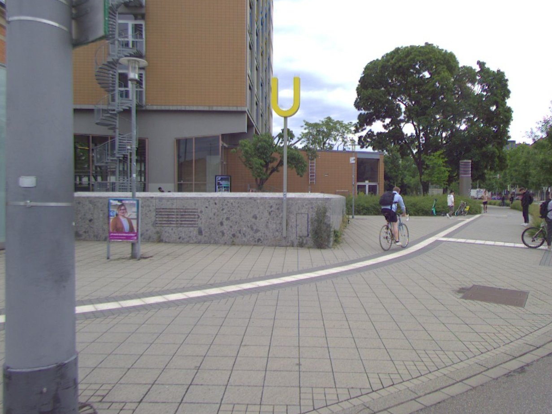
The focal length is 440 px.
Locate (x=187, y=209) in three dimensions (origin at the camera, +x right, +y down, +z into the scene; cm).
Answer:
(-242, 7, 1257)

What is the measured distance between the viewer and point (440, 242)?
13.3 m

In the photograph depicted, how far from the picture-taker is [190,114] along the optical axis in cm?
3458

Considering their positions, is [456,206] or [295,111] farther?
[456,206]

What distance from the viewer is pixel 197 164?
38.6 metres

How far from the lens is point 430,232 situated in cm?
1674

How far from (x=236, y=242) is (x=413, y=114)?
43.0 metres

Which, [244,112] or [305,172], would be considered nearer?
[244,112]

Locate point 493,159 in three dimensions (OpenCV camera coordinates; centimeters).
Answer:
(2455, -520, 4842)

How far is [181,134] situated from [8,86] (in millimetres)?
23717

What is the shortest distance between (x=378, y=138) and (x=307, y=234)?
156 ft

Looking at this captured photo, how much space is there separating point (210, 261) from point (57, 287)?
320cm

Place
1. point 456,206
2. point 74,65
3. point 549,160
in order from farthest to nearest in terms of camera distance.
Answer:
point 456,206, point 549,160, point 74,65

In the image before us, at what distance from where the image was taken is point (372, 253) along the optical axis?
35.8ft

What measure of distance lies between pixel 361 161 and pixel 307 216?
32853 millimetres

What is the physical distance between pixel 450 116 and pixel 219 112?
120 ft

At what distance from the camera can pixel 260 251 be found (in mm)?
10818

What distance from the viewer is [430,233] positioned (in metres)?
16.3

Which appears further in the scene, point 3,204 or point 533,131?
point 533,131

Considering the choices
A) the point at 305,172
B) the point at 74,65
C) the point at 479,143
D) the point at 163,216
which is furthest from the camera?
the point at 479,143

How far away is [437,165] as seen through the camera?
133ft

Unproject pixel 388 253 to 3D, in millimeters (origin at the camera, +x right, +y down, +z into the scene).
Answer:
(2792, 1107, 10825)

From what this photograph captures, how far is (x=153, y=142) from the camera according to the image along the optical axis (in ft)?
114
